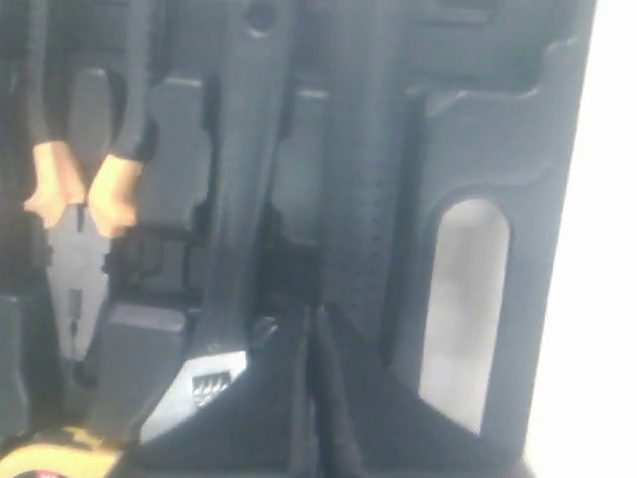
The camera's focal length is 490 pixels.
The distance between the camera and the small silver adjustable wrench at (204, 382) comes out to 18.1 centimeters.
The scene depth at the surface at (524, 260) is 15.9 centimeters.
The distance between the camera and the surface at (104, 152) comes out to 18.3 centimeters.
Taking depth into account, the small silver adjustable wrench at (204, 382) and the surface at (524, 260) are 12.0 centimeters apart.
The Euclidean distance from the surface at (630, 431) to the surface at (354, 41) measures 18.2 centimeters.
